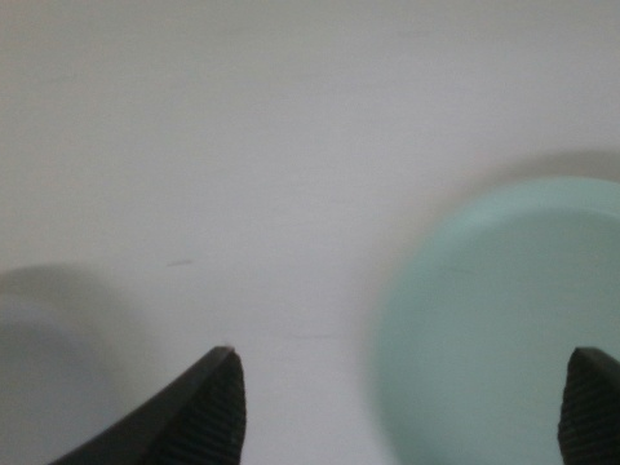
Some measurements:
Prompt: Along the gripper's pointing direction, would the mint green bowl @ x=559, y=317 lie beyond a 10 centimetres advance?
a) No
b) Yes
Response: b)

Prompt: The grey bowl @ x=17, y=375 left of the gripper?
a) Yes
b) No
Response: a)

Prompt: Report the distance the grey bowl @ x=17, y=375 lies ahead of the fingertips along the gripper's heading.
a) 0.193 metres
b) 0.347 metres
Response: a)

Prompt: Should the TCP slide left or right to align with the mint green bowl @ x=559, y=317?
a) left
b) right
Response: b)

